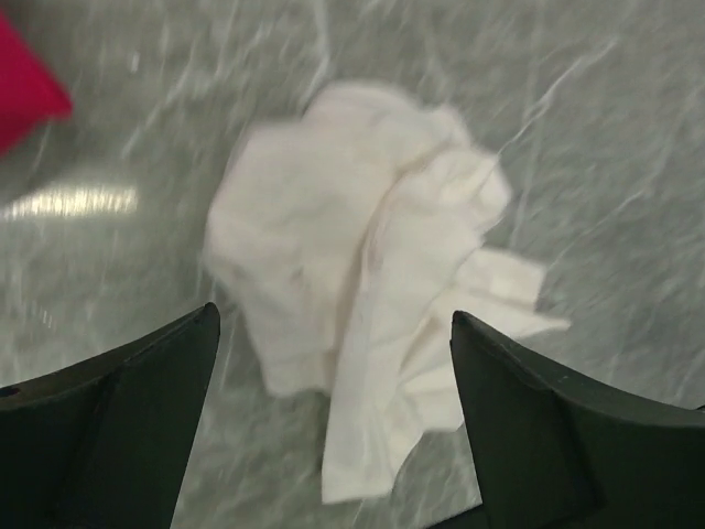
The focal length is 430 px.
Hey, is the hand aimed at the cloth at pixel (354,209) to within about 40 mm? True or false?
false
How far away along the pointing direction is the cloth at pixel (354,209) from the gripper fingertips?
about 147 mm
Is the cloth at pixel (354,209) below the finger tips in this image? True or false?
false
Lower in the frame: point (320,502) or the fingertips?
point (320,502)
